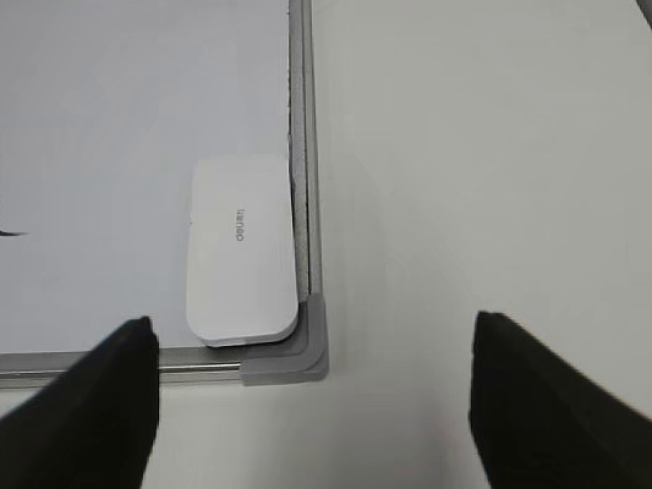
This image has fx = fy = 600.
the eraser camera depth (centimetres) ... 30.9
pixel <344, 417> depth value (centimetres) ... 28.7
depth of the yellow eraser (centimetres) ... no yellow eraser visible
